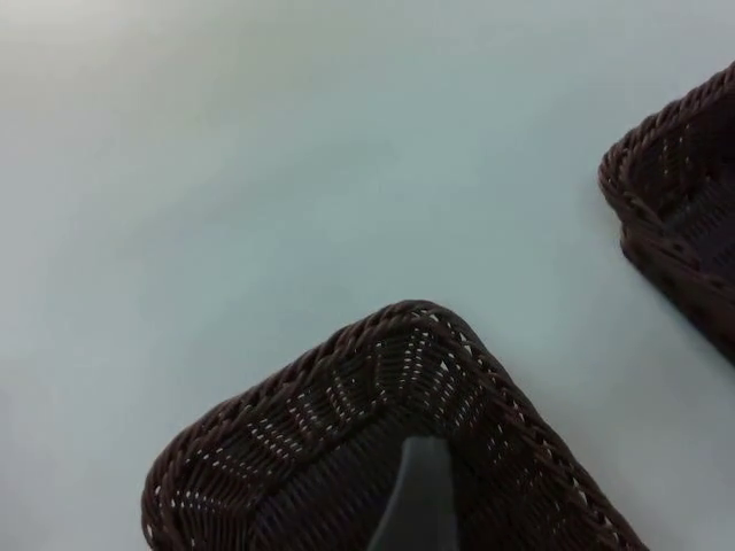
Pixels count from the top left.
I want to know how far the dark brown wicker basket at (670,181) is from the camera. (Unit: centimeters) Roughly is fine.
The dark brown wicker basket at (670,181) sits 46 cm from the camera.
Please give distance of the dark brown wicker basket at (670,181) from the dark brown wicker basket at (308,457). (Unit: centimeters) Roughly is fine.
distance from the dark brown wicker basket at (670,181) to the dark brown wicker basket at (308,457) is roughly 43 cm
